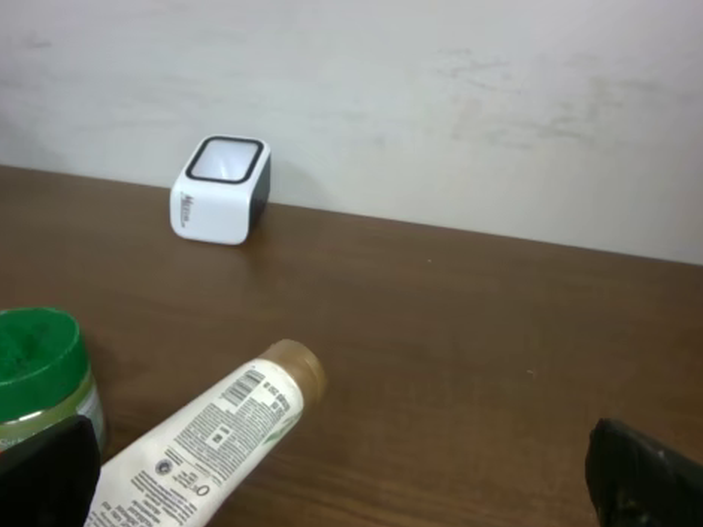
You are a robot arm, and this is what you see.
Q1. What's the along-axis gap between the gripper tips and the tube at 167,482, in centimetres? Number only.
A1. 9.9

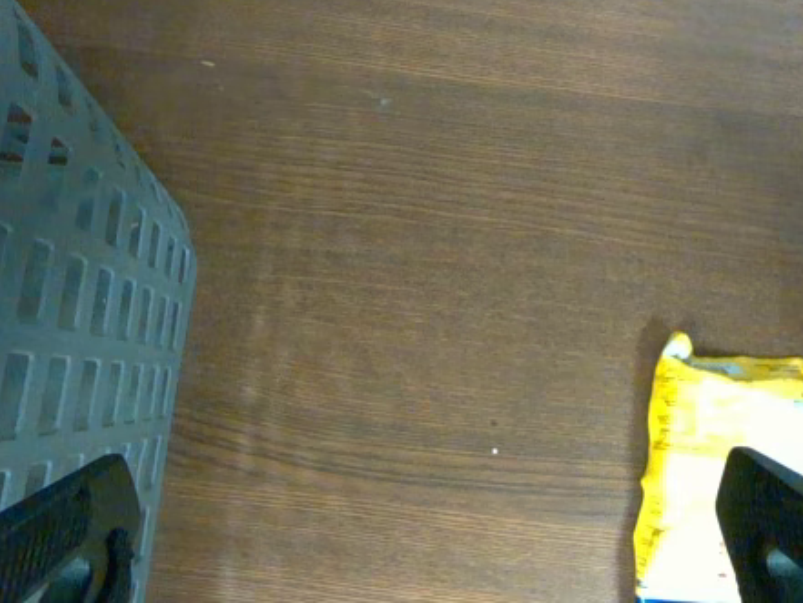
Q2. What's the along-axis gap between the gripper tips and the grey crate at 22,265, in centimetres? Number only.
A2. 10.5

